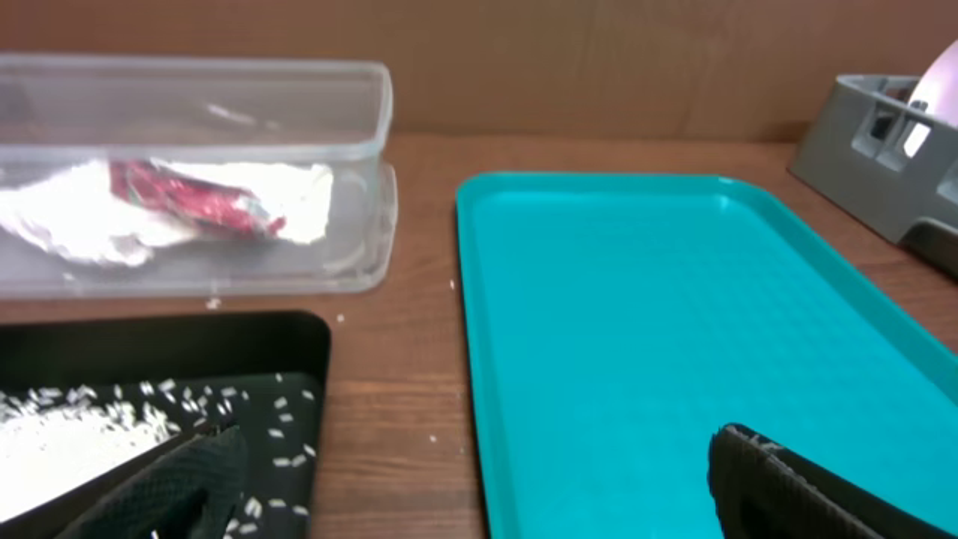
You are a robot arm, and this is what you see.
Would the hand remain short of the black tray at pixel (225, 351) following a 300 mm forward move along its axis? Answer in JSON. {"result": false}
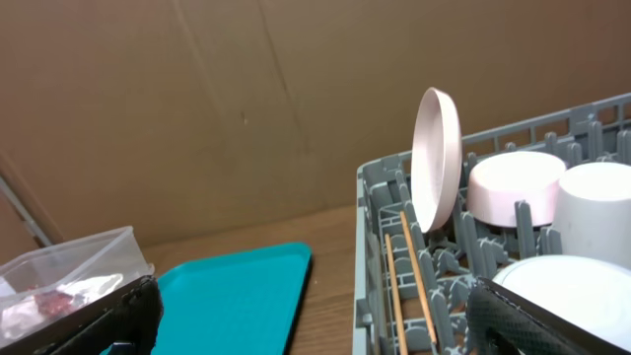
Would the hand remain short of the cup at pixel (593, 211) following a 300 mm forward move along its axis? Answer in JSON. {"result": false}
